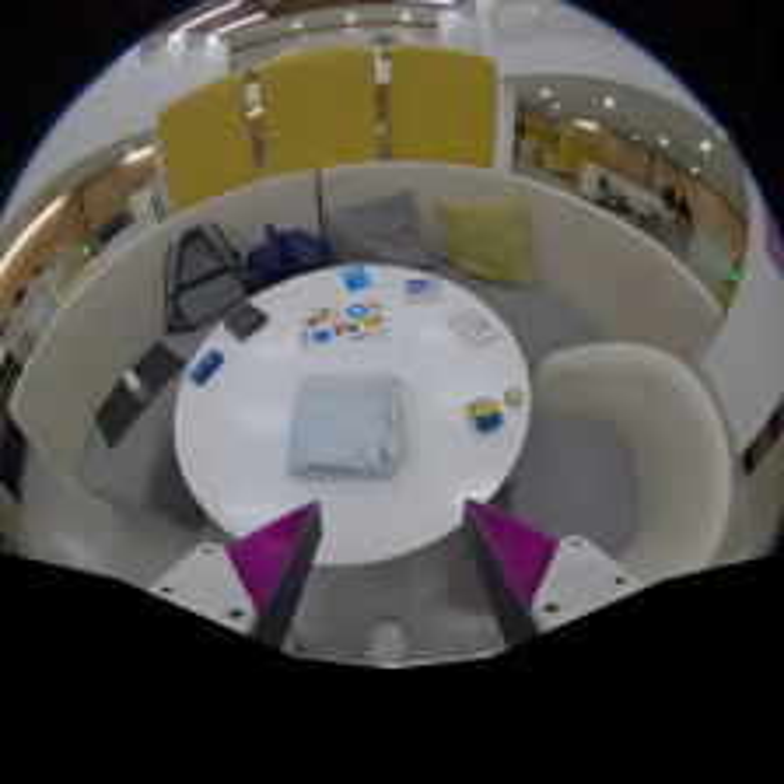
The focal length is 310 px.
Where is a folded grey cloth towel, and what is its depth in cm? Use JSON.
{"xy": [348, 428], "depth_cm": 51.4}
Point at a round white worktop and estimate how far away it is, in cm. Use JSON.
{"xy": [246, 439], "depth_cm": 54.6}
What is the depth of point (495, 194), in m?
1.118
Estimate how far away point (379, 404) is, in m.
0.534
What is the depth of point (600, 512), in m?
0.607
